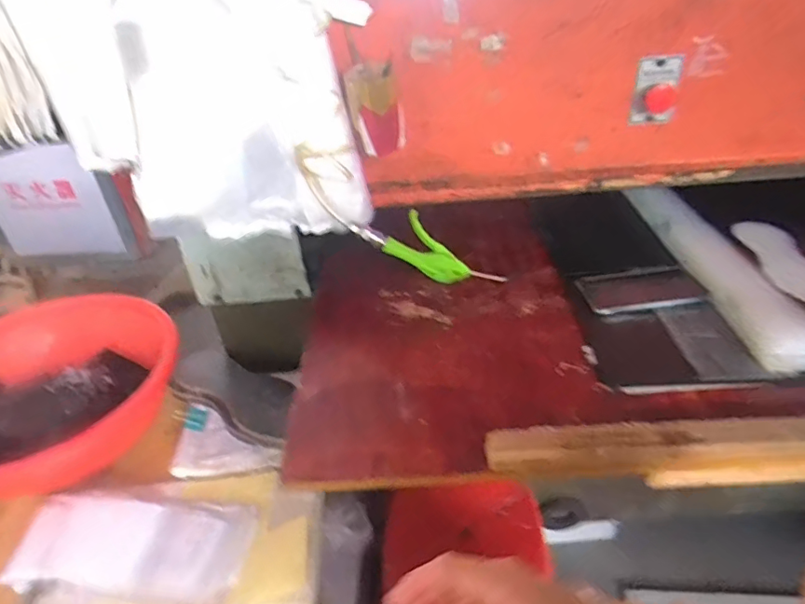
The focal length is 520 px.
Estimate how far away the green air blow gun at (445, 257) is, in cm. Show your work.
Opposite edges: (409, 209), (505, 282)
Physical span ≈ 17.8 cm
Span in pixels = √((505 − 409)² + (282 − 209)²) = 121 px
Distance = focal length × physical span / span in pixels = 520 × 17.8 / 121 = 76.5 cm
